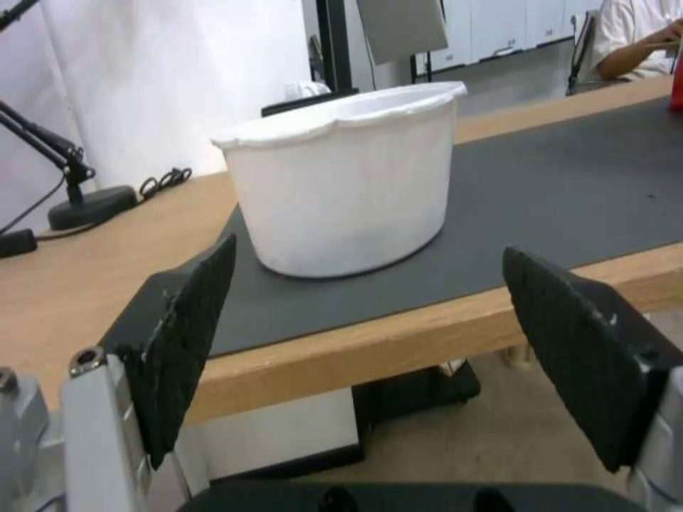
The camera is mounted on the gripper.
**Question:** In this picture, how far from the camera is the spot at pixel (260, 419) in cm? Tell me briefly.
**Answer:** About 106.1 cm from the camera.

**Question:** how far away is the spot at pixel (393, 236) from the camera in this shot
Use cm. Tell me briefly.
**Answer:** Maybe 30.0 cm.

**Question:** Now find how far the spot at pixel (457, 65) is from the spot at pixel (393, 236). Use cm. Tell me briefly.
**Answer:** Somewhere around 290.6 cm.

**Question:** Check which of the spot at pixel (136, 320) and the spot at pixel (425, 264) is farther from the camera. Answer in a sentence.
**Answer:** The spot at pixel (425, 264) is further away.

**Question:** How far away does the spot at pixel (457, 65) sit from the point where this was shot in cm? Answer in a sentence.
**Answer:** I'd estimate 280.7 cm.

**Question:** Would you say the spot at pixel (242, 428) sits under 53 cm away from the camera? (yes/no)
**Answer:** no

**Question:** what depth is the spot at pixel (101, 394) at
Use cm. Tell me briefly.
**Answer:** 6.9 cm or so.

